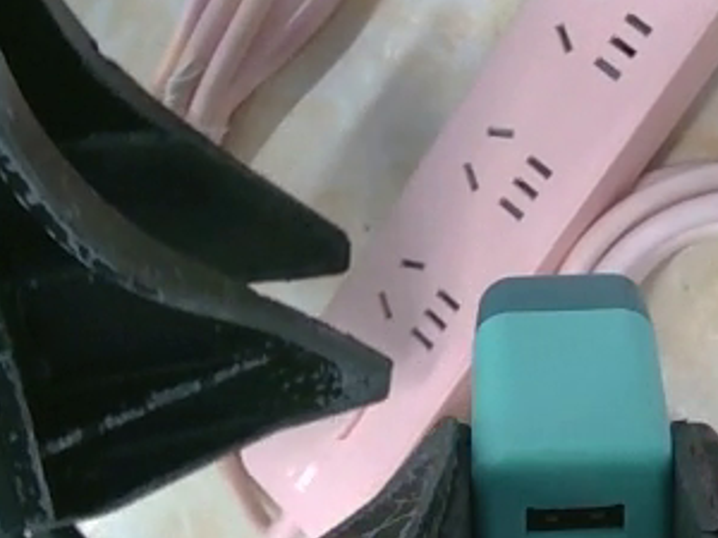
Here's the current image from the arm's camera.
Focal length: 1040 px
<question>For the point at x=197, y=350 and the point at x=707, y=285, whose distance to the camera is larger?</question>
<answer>the point at x=707, y=285</answer>
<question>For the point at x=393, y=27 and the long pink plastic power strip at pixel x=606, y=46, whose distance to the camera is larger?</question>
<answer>the point at x=393, y=27</answer>
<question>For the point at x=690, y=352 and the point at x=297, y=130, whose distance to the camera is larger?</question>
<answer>the point at x=297, y=130</answer>
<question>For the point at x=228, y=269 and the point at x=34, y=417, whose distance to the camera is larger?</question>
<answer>the point at x=228, y=269</answer>
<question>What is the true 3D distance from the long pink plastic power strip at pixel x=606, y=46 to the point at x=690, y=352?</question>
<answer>approximately 8.5 cm</answer>
